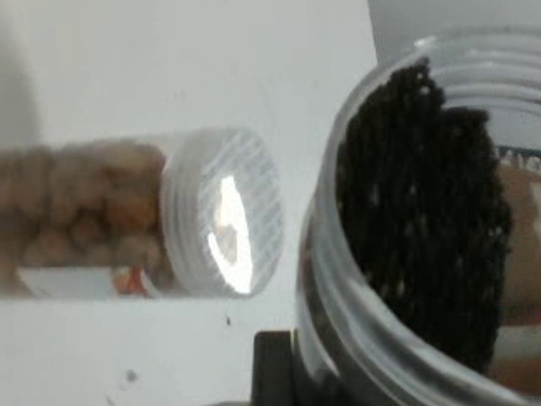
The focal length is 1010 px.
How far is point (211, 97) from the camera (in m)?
0.582
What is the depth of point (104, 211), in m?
0.371
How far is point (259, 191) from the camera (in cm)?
38.4
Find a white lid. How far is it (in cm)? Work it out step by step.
Pixel: (222, 211)
Opposite edges: (222, 129), (222, 296)
Span in pixels = 296 - 129 = 167 px
Actual span ≈ 6.0 cm
Depth = focal length · actual span / span in pixels = 1010 · 6.0 / 167 = 36.3 cm
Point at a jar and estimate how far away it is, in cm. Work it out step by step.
Pixel: (167, 216)
Opposite edges: (114, 140), (116, 296)
Span in pixels = √((116 - 114)² + (296 - 140)²) = 156 px
Actual span ≈ 5.9 cm
Depth = focal length · actual span / span in pixels = 1010 · 5.9 / 156 = 38.2 cm
